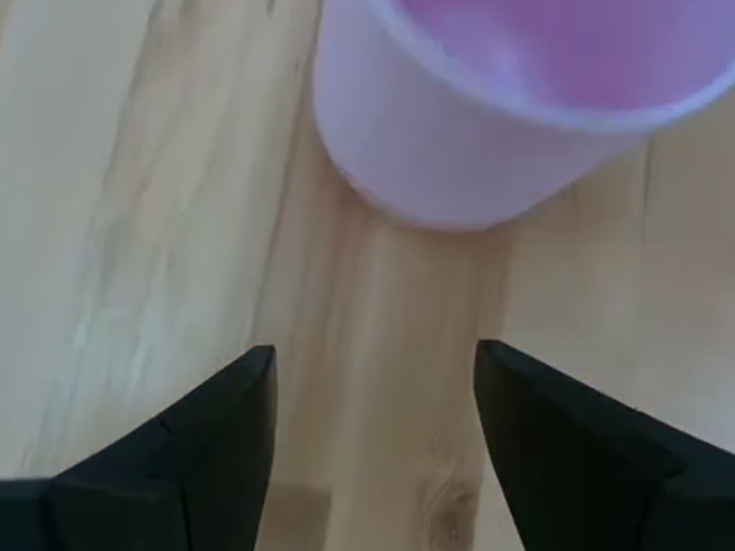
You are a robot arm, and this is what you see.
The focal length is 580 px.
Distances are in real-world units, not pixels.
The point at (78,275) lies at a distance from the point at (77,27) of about 0.08m.
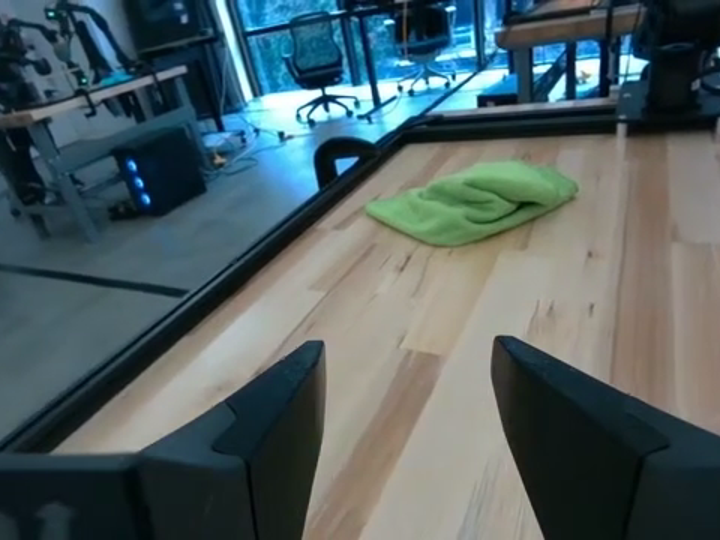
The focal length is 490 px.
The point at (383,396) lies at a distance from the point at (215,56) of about 5.19m.
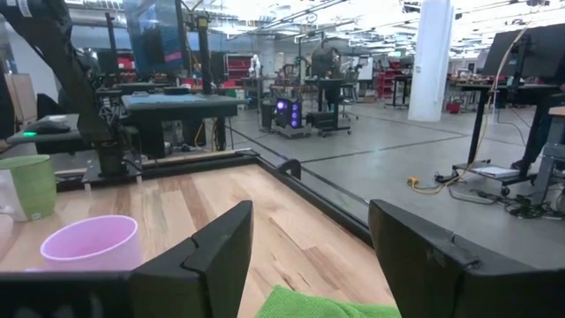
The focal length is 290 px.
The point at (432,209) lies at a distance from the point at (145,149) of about 2.26m.
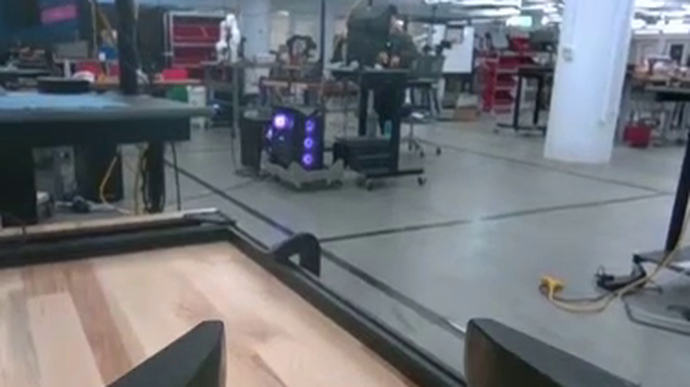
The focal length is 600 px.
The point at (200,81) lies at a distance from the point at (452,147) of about 2.65m.
